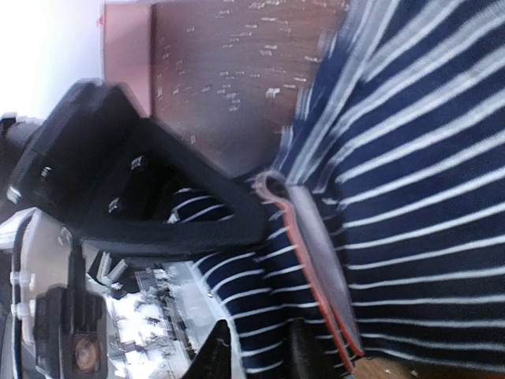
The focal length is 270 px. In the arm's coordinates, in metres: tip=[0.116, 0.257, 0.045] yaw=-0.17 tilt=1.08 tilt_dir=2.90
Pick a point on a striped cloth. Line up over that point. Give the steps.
Striped cloth: pixel (393, 142)
Where the gripper would land: (319, 304)
Offset right in the image ~ 0.018 m
Offset up in the image ~ 0.070 m
Image right, in the arm's axes = (cos(yaw), sin(yaw)) = (cos(-0.17), sin(-0.17)) = (0.986, -0.169)
Image up, in the arm's axes = (-sin(yaw), cos(yaw)) = (0.169, 0.986)
Move = offset right * image right + offset up * image up = 0.018 * (0.986, -0.169) + 0.070 * (0.169, 0.986) = (0.030, 0.066) m
Target = tip + move = (0.116, 0.257) + (0.030, 0.066) = (0.146, 0.323) m
Length of the move = sqrt(0.030**2 + 0.066**2) = 0.072 m
Lined up to begin with (within 0.02 m)? 0.072 >= 0.02, so no
